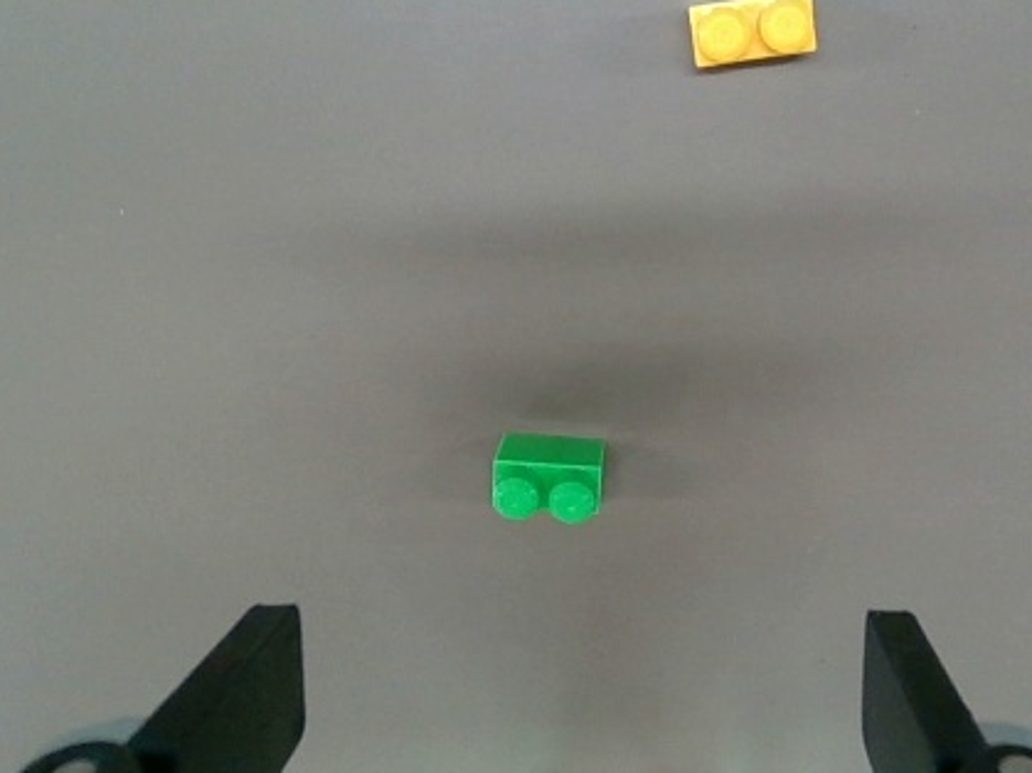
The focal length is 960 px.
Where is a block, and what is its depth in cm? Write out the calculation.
Pixel: (769, 25)
Opposite edges: (694, 38), (813, 20)
Apparent size = sqrt((813 - 694)**2 + (38 - 20)**2) = 120 px
Real size ~ 6.1 cm
Distance from the camera = focal length * real size / apparent size = 960 * 6.1 / 120 = 48.8 cm
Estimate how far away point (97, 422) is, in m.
0.584
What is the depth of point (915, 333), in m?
0.567
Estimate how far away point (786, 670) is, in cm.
63.3
